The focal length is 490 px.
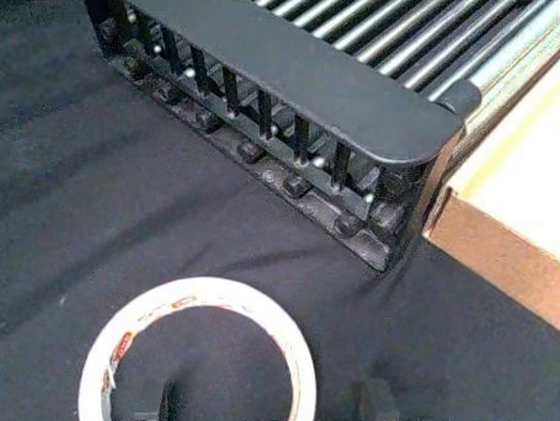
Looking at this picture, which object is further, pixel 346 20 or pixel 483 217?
pixel 346 20

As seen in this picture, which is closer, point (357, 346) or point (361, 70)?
point (361, 70)

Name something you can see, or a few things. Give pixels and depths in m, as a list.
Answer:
- white tape (200,395): 0.190 m

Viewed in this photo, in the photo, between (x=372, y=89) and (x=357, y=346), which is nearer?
(x=372, y=89)

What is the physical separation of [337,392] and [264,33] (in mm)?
140

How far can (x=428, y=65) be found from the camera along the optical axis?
28.1cm

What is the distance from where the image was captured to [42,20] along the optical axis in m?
0.340

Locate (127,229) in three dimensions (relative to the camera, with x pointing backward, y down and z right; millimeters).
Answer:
(-237, 10, -76)

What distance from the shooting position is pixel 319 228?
0.236 m

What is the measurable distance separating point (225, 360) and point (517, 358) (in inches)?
4.68

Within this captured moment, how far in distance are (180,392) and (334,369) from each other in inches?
2.50

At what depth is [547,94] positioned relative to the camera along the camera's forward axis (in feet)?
0.762

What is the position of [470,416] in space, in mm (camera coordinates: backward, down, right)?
(-185, 79, 73)

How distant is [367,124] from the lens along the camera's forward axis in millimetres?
153

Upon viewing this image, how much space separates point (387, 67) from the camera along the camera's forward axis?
0.924 ft

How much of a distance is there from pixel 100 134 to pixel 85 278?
0.093 meters

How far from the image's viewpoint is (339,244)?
0.754ft

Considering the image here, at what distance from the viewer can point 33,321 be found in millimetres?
209
